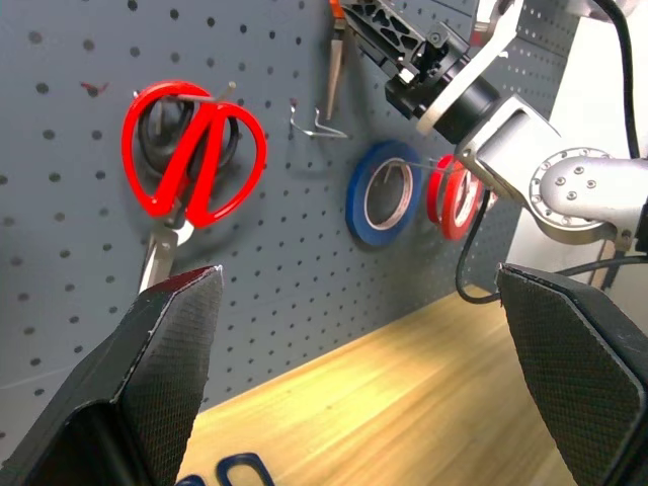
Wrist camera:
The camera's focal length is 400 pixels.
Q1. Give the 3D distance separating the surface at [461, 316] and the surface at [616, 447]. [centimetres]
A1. 56.0 centimetres

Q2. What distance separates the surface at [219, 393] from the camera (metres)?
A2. 0.384 metres

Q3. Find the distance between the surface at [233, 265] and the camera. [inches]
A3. 13.2 inches

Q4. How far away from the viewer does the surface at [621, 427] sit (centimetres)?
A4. 6.1 centimetres

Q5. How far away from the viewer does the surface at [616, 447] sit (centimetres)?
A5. 6.2 centimetres

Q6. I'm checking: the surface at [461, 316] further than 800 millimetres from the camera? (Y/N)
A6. N

